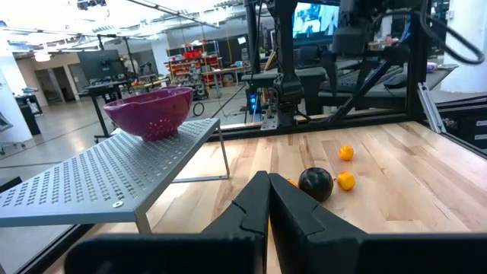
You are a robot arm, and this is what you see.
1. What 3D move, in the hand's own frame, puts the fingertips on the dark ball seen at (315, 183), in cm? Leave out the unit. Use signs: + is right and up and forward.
10.3, -15.0, 25.7
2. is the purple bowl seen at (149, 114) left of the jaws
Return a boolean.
True
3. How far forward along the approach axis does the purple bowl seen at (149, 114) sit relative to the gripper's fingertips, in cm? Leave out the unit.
28.0
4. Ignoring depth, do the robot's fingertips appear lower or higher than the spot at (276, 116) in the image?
Lower
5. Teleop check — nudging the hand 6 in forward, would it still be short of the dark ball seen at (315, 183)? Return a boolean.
True
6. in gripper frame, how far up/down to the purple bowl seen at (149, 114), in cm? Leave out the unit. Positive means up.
-4.0
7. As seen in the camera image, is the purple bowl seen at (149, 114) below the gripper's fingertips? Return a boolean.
False
